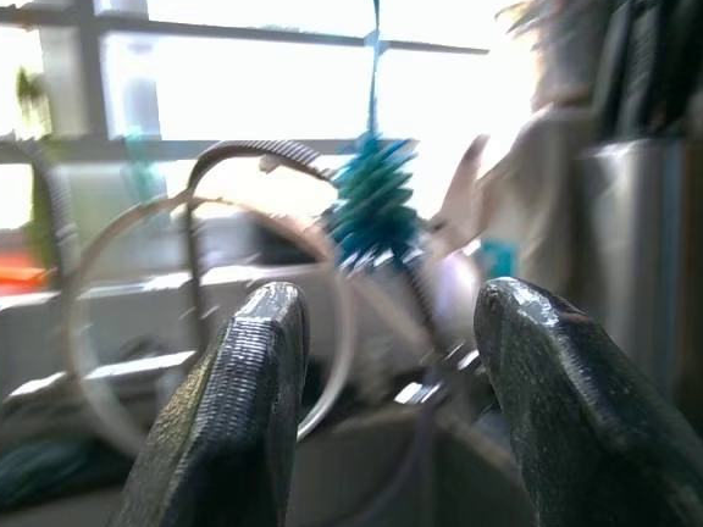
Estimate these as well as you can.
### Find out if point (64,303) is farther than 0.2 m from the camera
Yes.

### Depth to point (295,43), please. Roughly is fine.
0.47 m.

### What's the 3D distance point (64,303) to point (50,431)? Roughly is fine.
0.11 m.

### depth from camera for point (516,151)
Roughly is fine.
0.41 m.

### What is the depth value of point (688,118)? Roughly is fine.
0.36 m.

